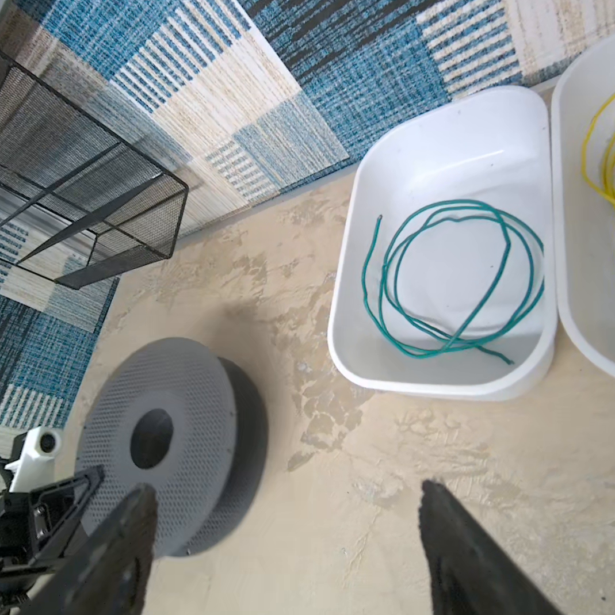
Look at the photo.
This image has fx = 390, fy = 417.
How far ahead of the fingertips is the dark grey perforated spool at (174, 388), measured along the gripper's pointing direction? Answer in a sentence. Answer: For the fingertips to be even with the dark grey perforated spool at (174, 388), the arm must advance 26.6 centimetres.
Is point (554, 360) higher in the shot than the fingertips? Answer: Yes.
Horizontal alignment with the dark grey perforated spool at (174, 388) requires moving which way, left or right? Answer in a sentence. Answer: Horizontally, the dark grey perforated spool at (174, 388) is offset from the gripper to the left.
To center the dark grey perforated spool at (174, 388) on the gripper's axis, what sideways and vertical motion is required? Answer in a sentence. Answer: It's 11.9 centimetres left and 18.8 centimetres down in the gripper's frame.
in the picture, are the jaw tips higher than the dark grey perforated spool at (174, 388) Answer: No.
